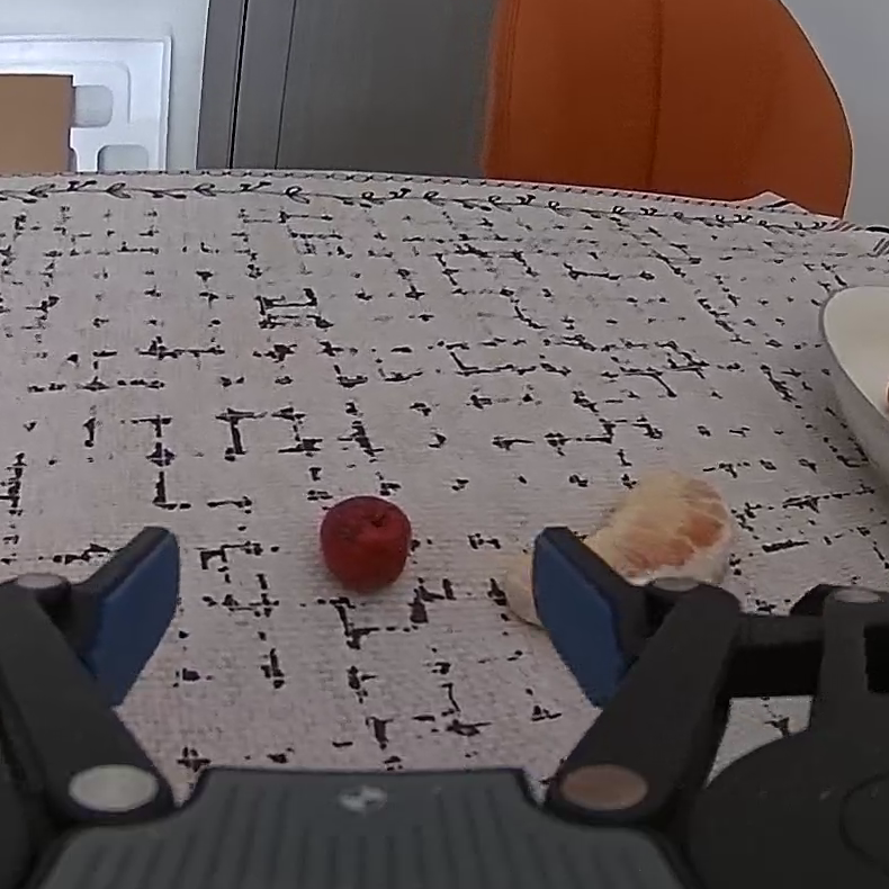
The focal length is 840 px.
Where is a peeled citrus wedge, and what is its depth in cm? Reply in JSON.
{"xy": [669, 531], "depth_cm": 23.3}
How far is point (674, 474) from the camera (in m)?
0.274
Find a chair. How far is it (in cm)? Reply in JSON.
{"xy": [652, 68], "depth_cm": 78.8}
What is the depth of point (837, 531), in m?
0.263
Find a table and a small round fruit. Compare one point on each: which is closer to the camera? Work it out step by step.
Table: at (100, 315), depth ≈ 31.4 cm
Small round fruit: at (365, 542), depth ≈ 20.8 cm
Compare the depths: 20.8 < 31.4
Closer to the camera: small round fruit
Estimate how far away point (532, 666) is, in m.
0.206
